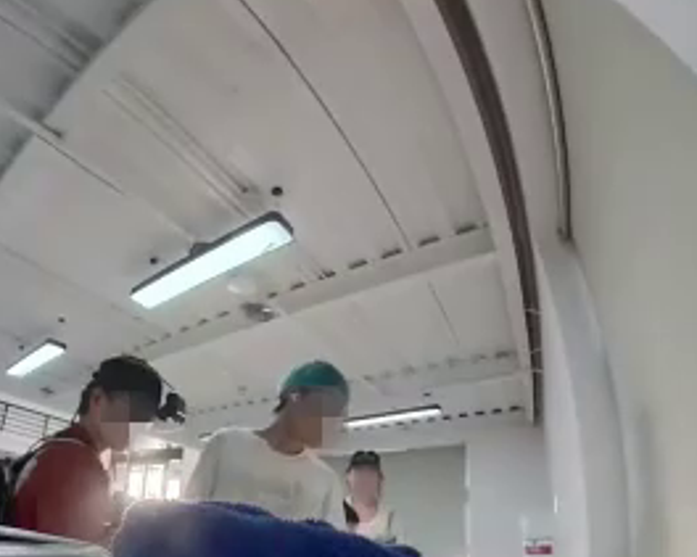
- What's the distance from my viewpoint to the spot at (561, 133)? Reply in plain English.
- About 5.4 feet from the camera.
- Of the spot at (85, 344) and the spot at (262, 128), is the latter farther from the camera? Return a boolean.
- False
- Estimate the camera's range to the spot at (360, 257). Reply in plain English.
- It's roughly 9.0 feet from the lens.
